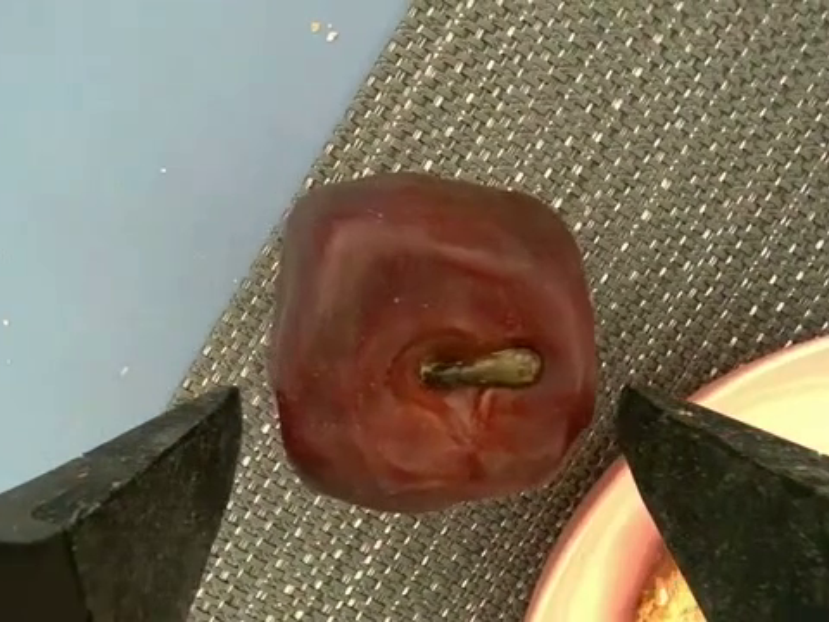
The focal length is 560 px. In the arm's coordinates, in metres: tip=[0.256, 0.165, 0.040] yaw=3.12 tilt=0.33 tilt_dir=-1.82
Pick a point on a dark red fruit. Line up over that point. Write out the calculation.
Dark red fruit: at (430, 346)
Spot straight below the gripper: (443, 415)
Error right in the image ≈ -0.006 m
Error up in the image ≈ 0.015 m
Image right, in the arm's axes = (cos(yaw), sin(yaw)) = (cos(3.12), sin(3.12)) = (-1.000, 0.022)
Image up, in the arm's axes = (-sin(yaw), cos(yaw)) = (-0.022, -1.000)
Move = error right × image right + error up × image up = -0.006 × (-1.000, 0.022) + 0.015 × (-0.022, -1.000) = (0.006, -0.015) m
Target = tip + move = (0.256, 0.165) + (0.006, -0.015) = (0.262, 0.150) m
Length of the move = √(0.006² + (-0.015)²) = 0.016 m
Lined up before moving (within 0.02 m)? 0.016 < 0.02, so yes
